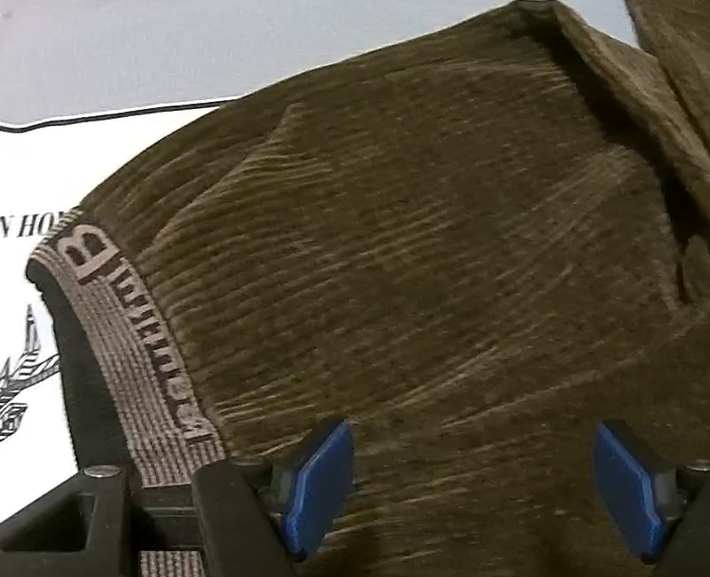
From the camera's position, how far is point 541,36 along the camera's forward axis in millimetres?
390

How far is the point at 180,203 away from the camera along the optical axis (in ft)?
1.080

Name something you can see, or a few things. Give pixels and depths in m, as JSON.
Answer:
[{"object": "grey lettered waistband", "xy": [141, 354], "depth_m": 0.290}]

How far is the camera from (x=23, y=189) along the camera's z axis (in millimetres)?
366

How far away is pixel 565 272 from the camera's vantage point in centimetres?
30.2

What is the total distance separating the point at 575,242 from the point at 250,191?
0.539 feet

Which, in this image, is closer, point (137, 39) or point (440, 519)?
point (440, 519)

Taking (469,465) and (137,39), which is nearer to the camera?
(469,465)

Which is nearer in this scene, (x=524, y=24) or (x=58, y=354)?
(x=58, y=354)

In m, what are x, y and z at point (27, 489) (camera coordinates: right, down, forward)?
(-0.160, 0.094, 0.277)

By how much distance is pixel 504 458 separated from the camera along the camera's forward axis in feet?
0.856

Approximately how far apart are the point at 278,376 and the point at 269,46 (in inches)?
9.31

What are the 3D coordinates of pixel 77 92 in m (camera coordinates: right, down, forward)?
(-0.192, -0.128, 0.405)

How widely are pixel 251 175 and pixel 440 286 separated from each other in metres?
0.114

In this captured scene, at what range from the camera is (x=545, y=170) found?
338mm

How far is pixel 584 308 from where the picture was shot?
0.959ft

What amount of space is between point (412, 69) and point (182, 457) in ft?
0.833

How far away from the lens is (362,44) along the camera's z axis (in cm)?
41.6
